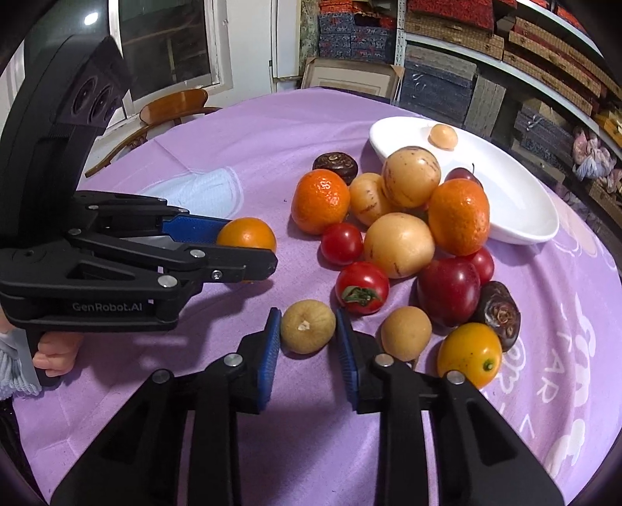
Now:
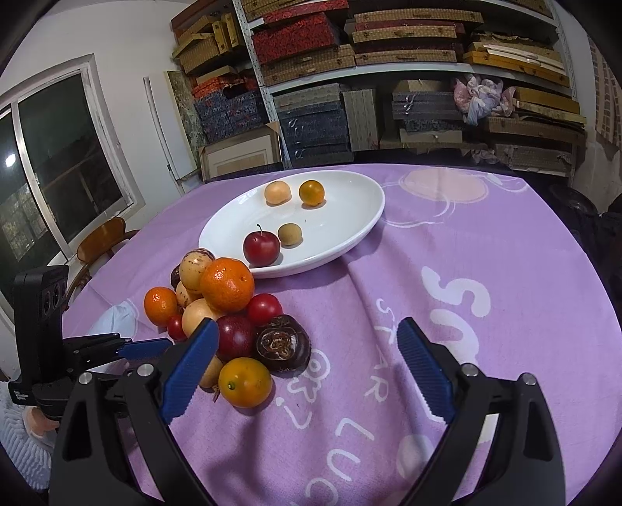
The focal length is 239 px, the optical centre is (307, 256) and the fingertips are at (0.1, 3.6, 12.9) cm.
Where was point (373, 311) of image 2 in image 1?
[559, 315]
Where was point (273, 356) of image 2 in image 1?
[502, 333]
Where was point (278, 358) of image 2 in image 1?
[504, 336]
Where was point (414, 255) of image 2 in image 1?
[569, 277]
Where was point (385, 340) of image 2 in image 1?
[566, 348]
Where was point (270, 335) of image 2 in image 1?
[499, 304]
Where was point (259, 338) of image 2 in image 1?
[489, 303]
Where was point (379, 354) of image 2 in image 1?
[554, 359]
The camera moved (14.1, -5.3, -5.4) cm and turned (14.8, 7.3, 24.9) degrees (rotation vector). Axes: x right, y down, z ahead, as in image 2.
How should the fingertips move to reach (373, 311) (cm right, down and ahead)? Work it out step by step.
In image 1: (559, 315)
Lens distortion: too large to triangulate
Depth ≈ 17.7 cm
Right of the camera ≈ 5.1 cm
Down from the camera ≈ 4.3 cm
From the fingertips = (right, down, depth) - fingertips = (5.1, 4.3, 17.7) - (0.1, 3.6, 12.9) = (5.0, 0.7, 4.8) cm
Would the fingertips close on that exact spot? no
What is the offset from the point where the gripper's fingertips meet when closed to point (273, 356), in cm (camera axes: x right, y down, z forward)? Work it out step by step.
In image 1: (502, 333)
Lens distortion: too large to triangulate
Depth ≈ 16.3 cm
Right of the camera ≈ -2.5 cm
Down from the camera ≈ 7.3 cm
From the fingertips = (right, down, depth) - fingertips = (-2.5, 7.3, 16.3) - (0.1, 3.6, 12.9) = (-2.6, 3.7, 3.4) cm
Would the fingertips close on that exact spot? no
